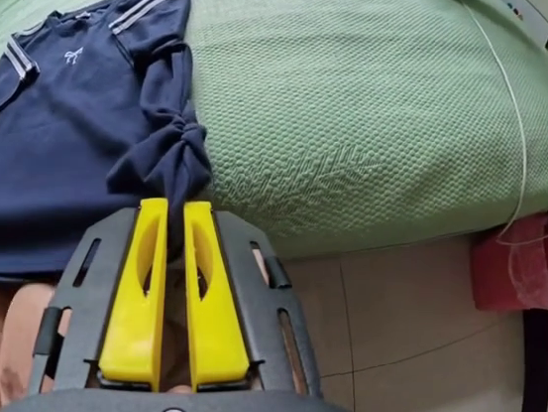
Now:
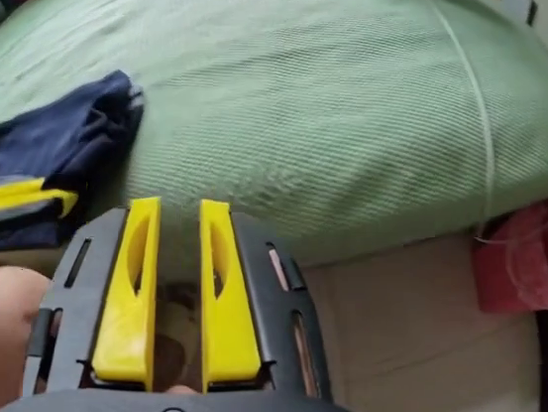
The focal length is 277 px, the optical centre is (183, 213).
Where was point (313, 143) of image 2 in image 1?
[388, 131]
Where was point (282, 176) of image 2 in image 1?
[362, 160]
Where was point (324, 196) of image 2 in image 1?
[398, 184]
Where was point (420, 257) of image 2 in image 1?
[426, 253]
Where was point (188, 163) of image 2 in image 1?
[262, 135]
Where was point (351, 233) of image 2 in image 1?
[414, 224]
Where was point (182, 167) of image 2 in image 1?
[255, 139]
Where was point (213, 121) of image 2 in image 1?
[284, 93]
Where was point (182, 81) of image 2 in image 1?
[241, 48]
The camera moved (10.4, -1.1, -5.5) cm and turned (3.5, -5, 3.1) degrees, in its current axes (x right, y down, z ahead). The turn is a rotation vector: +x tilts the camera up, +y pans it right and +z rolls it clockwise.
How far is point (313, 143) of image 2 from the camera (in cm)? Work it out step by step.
Match in image 1: (388, 131)
Lens distortion: too large to triangulate
Depth ≈ 30.7 cm
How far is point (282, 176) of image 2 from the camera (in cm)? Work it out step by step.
Match in image 1: (362, 160)
Lens distortion: too large to triangulate
Depth ≈ 31.0 cm
